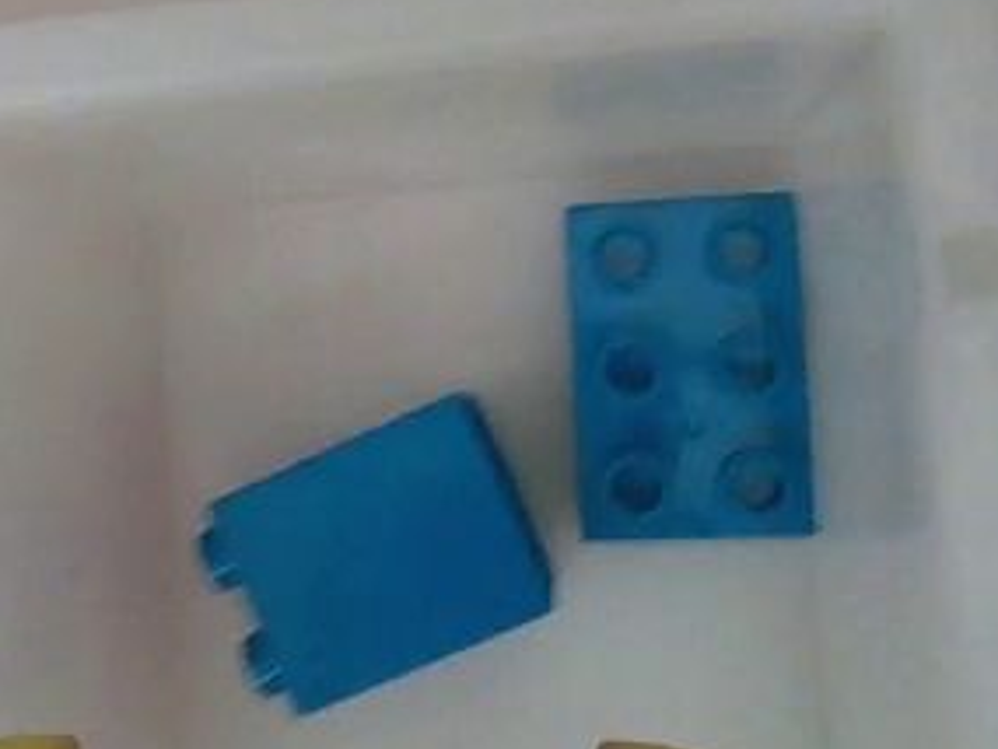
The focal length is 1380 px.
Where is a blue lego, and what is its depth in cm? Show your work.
Location: (383, 558)
Edge pixels: (253, 609), (517, 496)
Size in pixels = √((517 − 253)² + (609 − 496)²) = 287 px
Real size ≈ 3.9 cm
Distance from the camera = focal length × real size / size in pixels = 1380 × 3.9 / 287 = 18.8 cm
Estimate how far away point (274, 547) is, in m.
0.19
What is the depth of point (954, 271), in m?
0.13
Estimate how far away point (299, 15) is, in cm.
14.5
